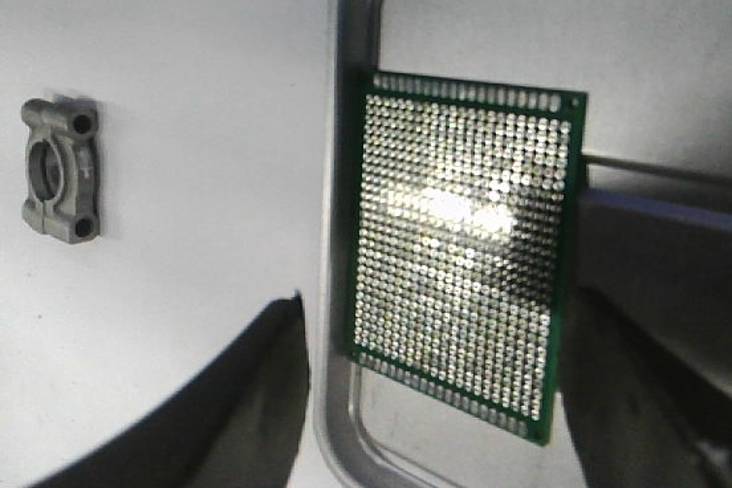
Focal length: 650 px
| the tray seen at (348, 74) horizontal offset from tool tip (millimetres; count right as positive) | -22 |
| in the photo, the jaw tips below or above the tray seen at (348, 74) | below |
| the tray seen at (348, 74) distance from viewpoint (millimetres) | 164 |
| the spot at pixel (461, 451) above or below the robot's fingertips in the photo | below |
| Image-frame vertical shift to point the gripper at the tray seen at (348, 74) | up |
